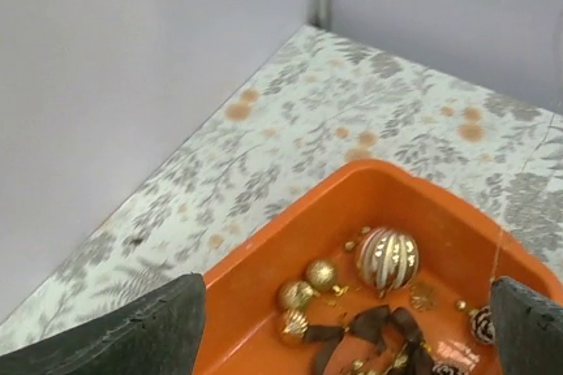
Ignoring sideways offset, the orange tray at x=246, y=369 is ahead of the fingertips along the approach axis by 15 centimeters.
The side offset from the fingertips to the orange tray works out to 11 centimeters to the left.
